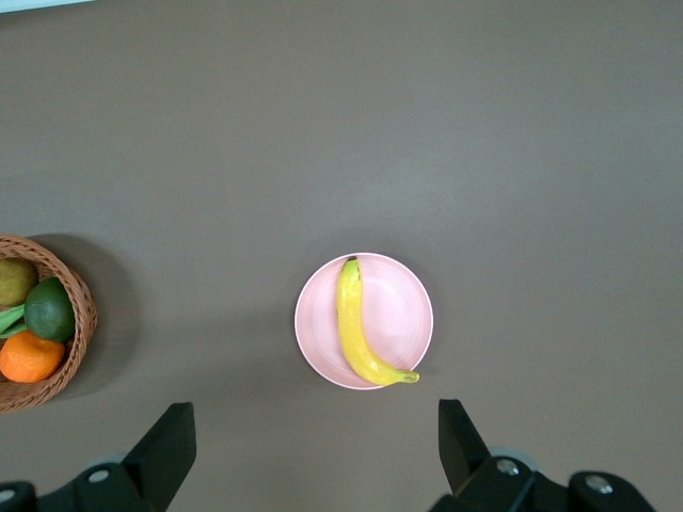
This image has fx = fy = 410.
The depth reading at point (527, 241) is 23.6 inches.
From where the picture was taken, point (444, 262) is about 23.7 inches away.
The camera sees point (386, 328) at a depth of 23.7 inches.
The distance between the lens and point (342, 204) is 23.7 inches.
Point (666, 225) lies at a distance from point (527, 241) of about 7.9 inches.
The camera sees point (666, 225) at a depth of 23.3 inches.
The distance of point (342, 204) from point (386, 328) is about 7.5 inches.
